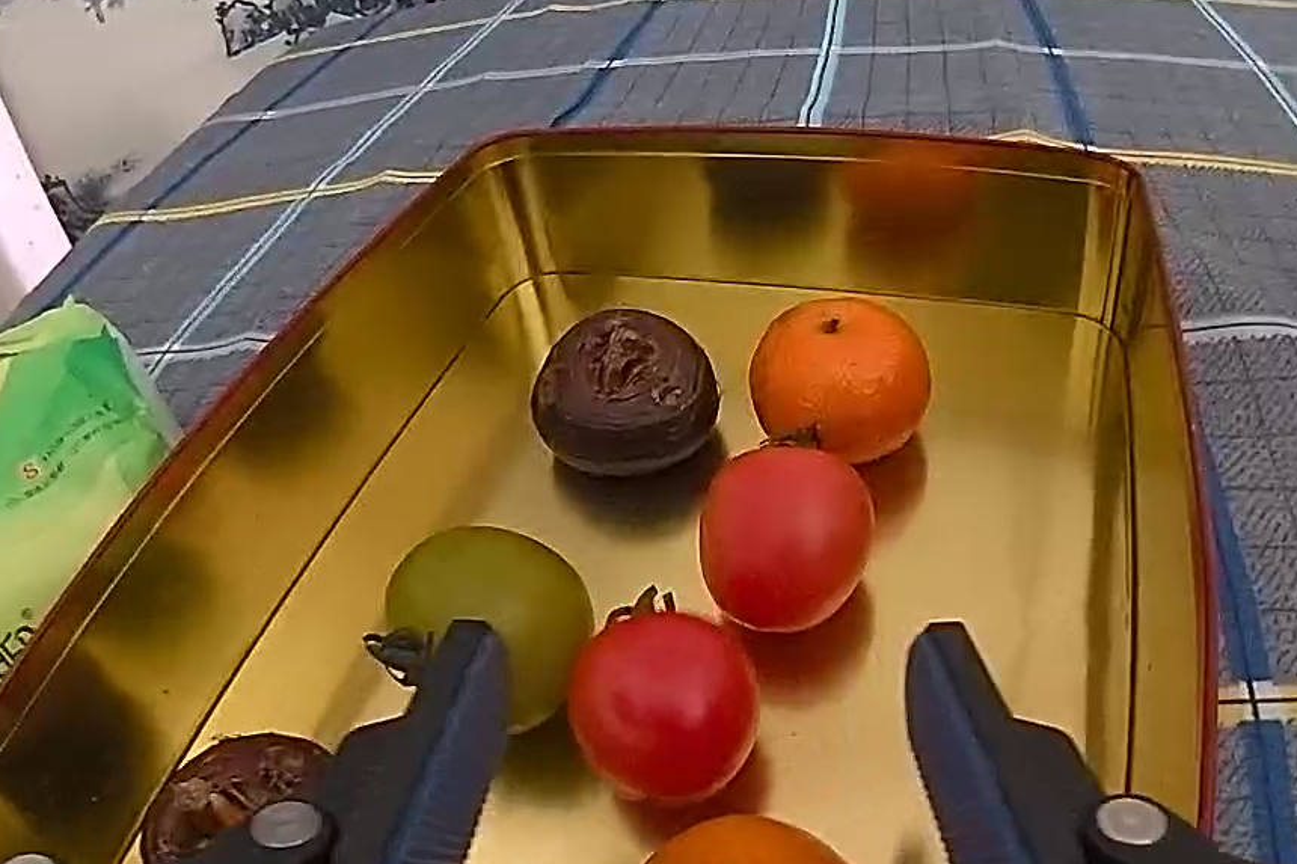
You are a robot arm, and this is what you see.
Moving a pointer rightward across the image, is the green fruit located at <489, 575> reached after the red tomato located at <783, 540>?
No.

In Hebrew reading order, which of the red tomato located at <783, 540> or the green fruit located at <489, 575> would be read first?
The red tomato.

